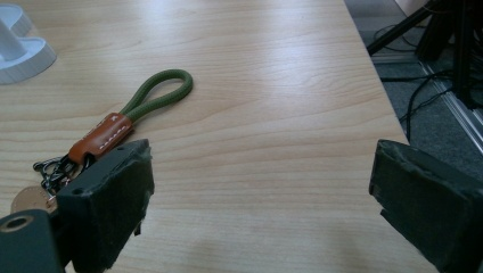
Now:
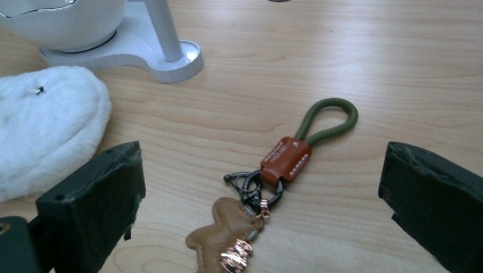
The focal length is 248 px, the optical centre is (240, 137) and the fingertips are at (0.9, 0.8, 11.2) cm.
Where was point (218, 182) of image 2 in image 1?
[31, 173]
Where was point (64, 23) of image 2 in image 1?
out of view
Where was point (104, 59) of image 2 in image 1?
out of view
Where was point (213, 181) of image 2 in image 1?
[26, 173]
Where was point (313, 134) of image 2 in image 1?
[138, 106]
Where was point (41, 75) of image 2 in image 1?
out of view
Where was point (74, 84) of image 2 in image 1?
out of view
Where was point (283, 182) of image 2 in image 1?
[90, 158]
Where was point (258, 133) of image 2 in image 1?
[90, 117]
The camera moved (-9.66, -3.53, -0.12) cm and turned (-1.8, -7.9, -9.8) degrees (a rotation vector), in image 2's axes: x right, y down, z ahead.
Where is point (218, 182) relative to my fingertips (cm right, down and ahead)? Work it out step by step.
In image 1: (31, 173)
Lens distortion: small
Without the rotation = (31, 173) rotated by (1.8, 7.9, 9.8) degrees = (82, 132)
Shift in x = 82 - 218 = -136 px
Pixels from centre = 82 - 240 = -158 px
Depth = (focal length × move right - pixels from centre × move ahead) / shift = (248 × (-9.66) - (-158) × (-0.12)) / (-136) = (-2395.68 - 18.96) / (-136) = -2414.64 / (-136) = 17.8 cm
Right of the camera = (x - centre x) × depth / focal length = (218 - 240) × 17.8 / 248 = -1.6 cm
Down from the camera = (y - centre y) × depth / focal length = (182 - 137) × 17.8 / 248 = 3.2 cm
Offset = (right, down, depth) - fingertips = (-1.6, 3.2, 17.8) - (0.9, 0.8, 11.2) = (-2.5, 2.4, 6.6) cm
Would the fingertips close on that exact spot? no
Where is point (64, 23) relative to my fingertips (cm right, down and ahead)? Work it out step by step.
In image 1: out of view, so can't triangulate
Depth by eye ≈ 24.5 cm
Right of the camera ≈ -17.6 cm
Down from the camera ≈ -11.4 cm
Offset = (right, down, depth) - fingertips = (-17.6, -11.4, 24.5) - (0.9, 0.8, 11.2) = (-18.5, -12.2, 13.3) cm
Would the fingertips close on that exact spot? no
